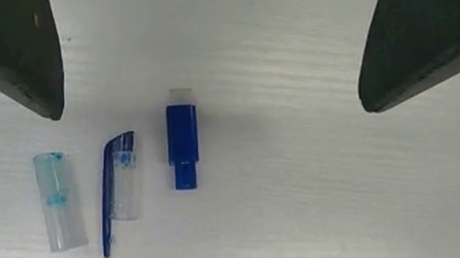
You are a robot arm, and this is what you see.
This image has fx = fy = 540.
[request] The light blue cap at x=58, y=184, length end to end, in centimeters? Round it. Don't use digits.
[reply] Four centimetres.
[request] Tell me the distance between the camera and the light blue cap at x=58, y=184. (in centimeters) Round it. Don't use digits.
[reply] Twenty-one centimetres.
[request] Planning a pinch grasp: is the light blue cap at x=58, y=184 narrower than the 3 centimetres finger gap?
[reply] Yes.
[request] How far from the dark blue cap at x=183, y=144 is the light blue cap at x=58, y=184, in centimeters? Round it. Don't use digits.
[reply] Five centimetres.
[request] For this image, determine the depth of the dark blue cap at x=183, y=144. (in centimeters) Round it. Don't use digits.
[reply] Twenty-one centimetres.
